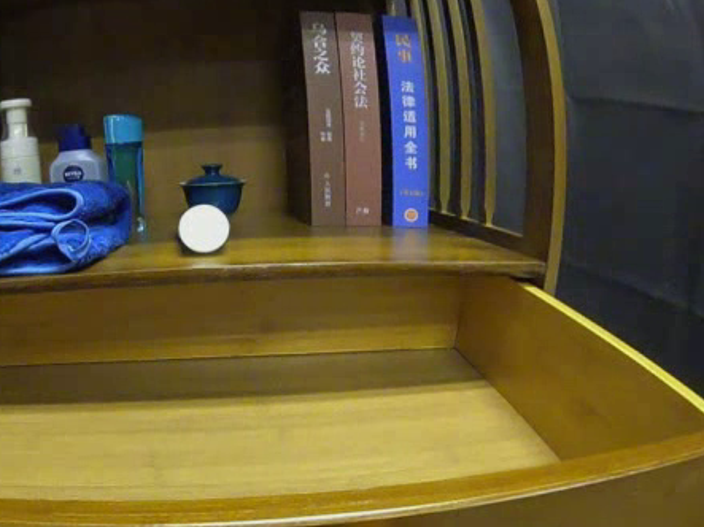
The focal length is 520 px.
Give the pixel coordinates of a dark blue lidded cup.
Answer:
(213,191)

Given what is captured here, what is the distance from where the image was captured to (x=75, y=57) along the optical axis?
0.451m

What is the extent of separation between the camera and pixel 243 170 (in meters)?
0.520

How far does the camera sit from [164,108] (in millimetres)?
488

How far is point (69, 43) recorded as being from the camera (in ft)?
1.460

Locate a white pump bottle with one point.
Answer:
(16, 143)

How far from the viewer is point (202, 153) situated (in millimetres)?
506

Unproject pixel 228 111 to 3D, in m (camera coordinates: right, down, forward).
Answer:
(-0.115, -0.182, 0.505)

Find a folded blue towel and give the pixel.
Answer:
(2,210)

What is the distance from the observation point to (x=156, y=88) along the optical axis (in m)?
0.481

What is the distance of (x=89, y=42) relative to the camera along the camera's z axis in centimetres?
45.1

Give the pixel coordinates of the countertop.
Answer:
(301, 253)

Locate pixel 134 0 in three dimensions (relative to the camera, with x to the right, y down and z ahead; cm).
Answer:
(-19.6, -33.6, 45.3)

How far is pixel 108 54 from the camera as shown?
46.0cm
